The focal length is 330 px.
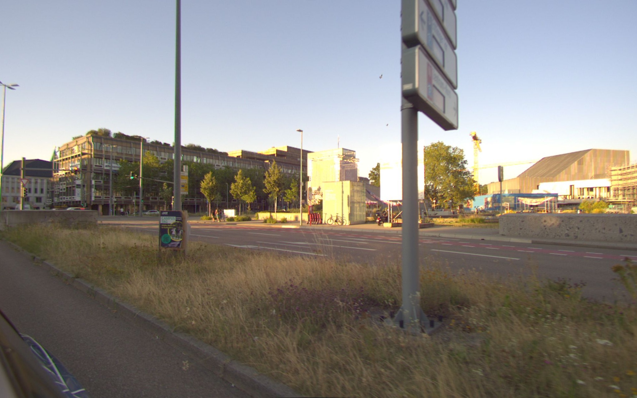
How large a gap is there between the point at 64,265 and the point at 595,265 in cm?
1351

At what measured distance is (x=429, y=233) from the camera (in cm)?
2190

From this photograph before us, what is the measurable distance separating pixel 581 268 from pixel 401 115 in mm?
8024

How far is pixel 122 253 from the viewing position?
863cm

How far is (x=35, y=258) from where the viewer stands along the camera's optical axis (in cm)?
859

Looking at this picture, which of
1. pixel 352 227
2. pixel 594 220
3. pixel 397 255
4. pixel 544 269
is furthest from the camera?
pixel 352 227

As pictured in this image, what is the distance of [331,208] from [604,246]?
2143 cm

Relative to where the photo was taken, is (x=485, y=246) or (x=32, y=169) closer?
(x=485, y=246)

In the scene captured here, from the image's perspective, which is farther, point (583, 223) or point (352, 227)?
point (352, 227)

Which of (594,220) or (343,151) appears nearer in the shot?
(594,220)

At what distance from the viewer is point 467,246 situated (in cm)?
1436

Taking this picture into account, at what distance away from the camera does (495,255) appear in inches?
437

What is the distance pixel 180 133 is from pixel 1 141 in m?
40.2

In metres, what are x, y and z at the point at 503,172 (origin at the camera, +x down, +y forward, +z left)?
(-1.63, 22.08, -12.66)

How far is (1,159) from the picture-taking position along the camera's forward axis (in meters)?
35.0

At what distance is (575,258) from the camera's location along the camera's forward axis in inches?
425

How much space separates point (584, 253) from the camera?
40.9 ft

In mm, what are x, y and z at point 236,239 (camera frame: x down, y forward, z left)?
(1952, 15997, 3715)

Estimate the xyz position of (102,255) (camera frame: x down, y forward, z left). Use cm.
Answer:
(145, 850, 543)

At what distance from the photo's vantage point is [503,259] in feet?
32.8

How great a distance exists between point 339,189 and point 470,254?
21.7m

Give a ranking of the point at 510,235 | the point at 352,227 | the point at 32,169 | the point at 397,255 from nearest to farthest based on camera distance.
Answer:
the point at 397,255 → the point at 510,235 → the point at 352,227 → the point at 32,169

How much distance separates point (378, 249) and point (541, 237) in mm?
13219
